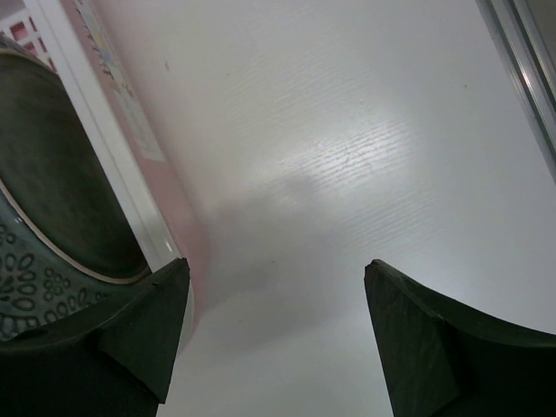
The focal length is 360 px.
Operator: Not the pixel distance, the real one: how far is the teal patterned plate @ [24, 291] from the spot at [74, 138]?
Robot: Approximately 11.5cm.
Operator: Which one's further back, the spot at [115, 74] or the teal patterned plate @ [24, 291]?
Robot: Farther: the spot at [115, 74]
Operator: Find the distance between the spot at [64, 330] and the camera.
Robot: That's 7.6cm.
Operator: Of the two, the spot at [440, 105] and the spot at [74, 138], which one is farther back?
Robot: I think the spot at [440, 105].
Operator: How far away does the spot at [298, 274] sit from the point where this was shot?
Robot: Roughly 32.8cm.
